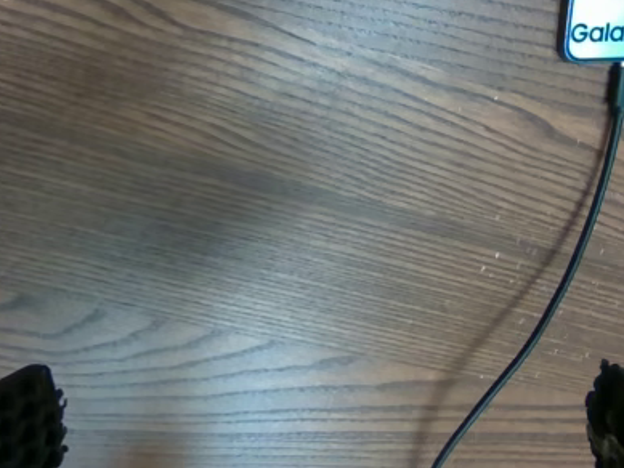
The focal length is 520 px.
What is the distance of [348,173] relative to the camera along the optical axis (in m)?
0.27

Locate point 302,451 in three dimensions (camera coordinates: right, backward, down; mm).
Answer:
(-6, -326, 134)

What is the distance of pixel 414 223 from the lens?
0.923 ft

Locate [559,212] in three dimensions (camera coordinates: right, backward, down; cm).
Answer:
(13.8, -29.0, -1.2)

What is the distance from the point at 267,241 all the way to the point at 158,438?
138 millimetres

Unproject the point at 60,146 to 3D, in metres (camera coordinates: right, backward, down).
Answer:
(-0.120, -0.245, -0.042)

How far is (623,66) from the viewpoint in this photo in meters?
0.26

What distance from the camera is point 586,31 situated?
24.8 cm

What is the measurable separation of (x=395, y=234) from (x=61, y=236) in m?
0.17

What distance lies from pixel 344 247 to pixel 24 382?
20.8cm

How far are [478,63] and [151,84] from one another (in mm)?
159

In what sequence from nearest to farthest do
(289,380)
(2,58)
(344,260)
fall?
(2,58) → (344,260) → (289,380)

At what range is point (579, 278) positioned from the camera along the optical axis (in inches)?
12.09

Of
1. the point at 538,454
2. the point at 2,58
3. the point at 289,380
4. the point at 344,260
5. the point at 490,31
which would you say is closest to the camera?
the point at 2,58

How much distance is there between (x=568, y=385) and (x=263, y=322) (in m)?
0.20

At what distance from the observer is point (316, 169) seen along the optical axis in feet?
0.87

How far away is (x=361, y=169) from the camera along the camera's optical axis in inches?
10.52

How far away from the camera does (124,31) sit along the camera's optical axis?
0.756 ft

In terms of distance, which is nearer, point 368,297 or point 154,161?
point 154,161

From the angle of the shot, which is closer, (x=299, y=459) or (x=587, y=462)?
(x=299, y=459)

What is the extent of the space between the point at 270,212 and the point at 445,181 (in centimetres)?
9.4

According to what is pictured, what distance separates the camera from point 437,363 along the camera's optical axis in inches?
12.41

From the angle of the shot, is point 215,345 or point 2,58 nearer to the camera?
point 2,58
